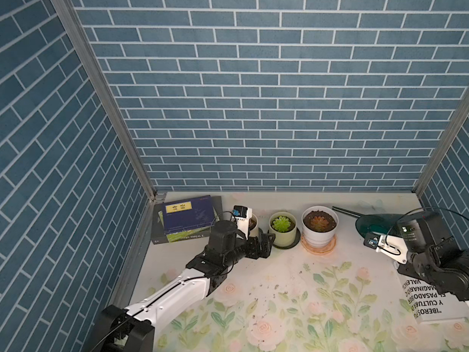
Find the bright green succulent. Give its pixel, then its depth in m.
(281, 223), 1.007 m
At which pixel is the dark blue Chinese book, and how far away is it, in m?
(180, 215), 1.050 m
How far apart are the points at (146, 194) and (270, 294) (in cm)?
72.6
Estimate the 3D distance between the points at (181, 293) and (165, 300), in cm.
3.6
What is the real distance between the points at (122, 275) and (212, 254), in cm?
56.8
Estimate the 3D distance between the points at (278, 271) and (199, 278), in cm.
45.3
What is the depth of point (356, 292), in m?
0.941
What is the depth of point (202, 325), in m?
0.870
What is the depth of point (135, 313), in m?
0.457
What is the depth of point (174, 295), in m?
0.523
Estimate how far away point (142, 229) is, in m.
1.161
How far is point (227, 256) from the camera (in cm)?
69.4
